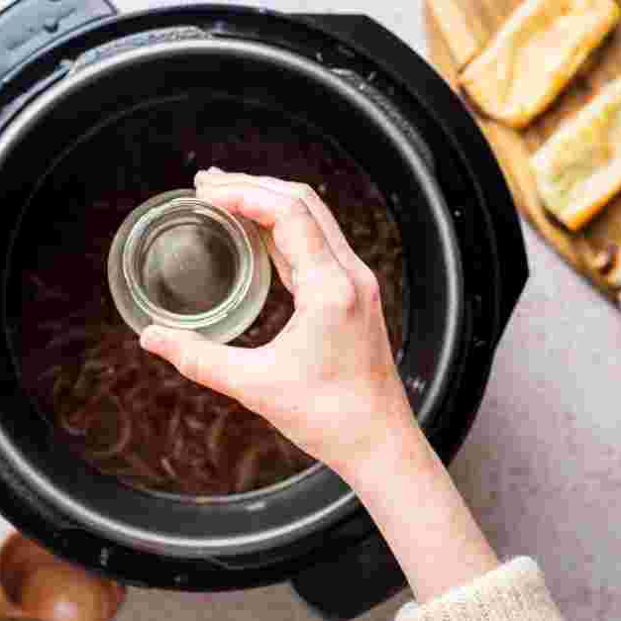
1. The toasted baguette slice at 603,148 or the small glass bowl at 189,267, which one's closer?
the small glass bowl
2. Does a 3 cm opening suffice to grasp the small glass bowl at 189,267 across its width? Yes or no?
no
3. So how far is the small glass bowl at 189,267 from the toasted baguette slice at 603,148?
274 mm
